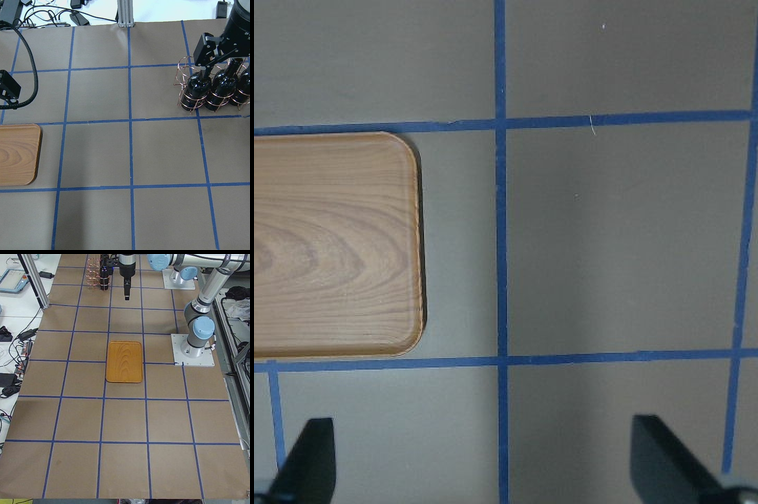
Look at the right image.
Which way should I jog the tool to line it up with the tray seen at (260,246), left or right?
left
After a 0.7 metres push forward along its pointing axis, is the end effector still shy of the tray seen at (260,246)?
no
